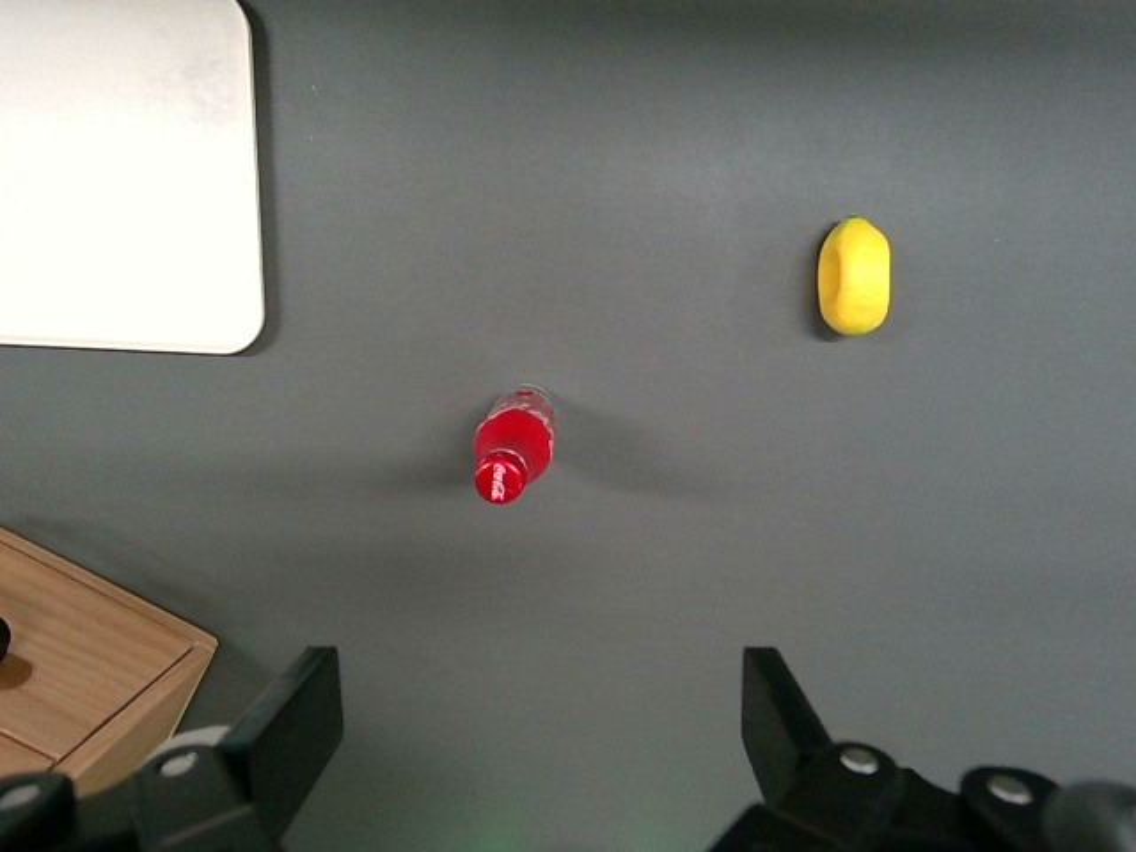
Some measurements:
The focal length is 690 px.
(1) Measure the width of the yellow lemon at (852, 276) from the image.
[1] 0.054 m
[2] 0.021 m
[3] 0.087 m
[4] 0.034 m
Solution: 1
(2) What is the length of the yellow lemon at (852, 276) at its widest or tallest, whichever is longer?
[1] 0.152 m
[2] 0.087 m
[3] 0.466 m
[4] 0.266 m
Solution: 2
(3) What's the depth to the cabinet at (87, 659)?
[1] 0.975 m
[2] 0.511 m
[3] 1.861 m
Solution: 2
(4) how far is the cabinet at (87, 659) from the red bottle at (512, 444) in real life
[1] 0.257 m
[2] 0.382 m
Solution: 2
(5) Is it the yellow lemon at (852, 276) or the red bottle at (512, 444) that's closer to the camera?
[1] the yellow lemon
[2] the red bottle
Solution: 2
